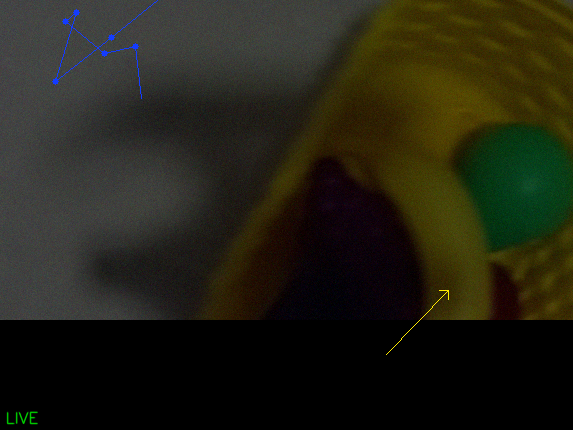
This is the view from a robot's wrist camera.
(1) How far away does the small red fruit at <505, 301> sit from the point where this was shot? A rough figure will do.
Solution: 260mm
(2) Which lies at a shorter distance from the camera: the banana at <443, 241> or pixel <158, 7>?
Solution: the banana at <443, 241>
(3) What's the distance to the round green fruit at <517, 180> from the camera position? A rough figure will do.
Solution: 247mm
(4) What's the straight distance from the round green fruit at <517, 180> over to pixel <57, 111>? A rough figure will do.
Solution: 229mm
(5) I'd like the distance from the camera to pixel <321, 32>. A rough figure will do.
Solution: 294mm
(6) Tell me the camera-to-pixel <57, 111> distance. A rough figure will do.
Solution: 269mm
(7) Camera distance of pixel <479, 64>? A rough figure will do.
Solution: 281mm
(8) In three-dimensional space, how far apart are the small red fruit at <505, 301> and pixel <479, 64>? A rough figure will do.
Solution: 125mm
